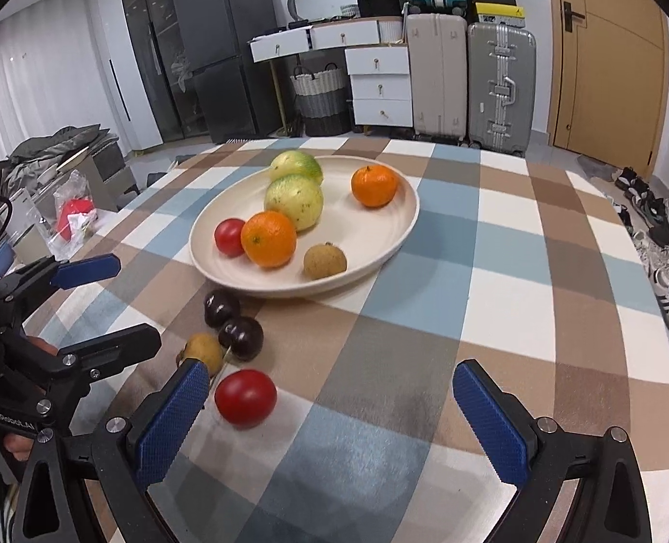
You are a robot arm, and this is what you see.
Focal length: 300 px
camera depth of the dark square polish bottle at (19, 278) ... can't see any dark square polish bottle
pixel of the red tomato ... (245, 398)
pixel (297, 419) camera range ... 14.8 cm
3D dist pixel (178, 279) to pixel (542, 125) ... 267.6 cm
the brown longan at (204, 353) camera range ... 16.2 cm
